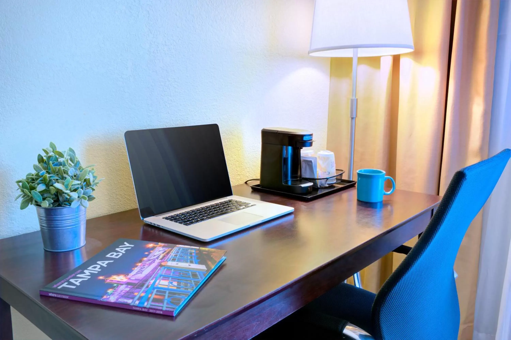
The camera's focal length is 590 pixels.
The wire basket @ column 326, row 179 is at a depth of 199.6 cm.
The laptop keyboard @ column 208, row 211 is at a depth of 169.0 cm.
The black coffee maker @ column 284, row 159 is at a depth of 192.0 cm.
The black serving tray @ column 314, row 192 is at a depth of 192.3 cm.
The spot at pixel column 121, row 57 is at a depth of 170.1 cm.
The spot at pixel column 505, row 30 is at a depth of 202.7 cm.
